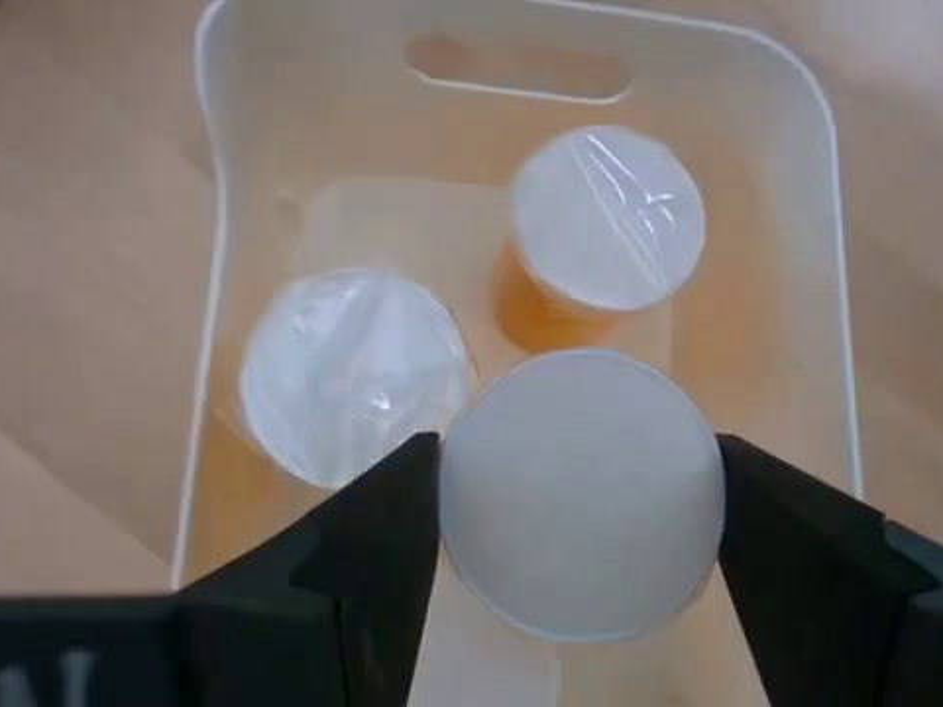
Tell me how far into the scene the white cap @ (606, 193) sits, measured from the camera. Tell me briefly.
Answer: Around 0.146 m.
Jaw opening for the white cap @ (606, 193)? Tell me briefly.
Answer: It measures about 0.044 m.
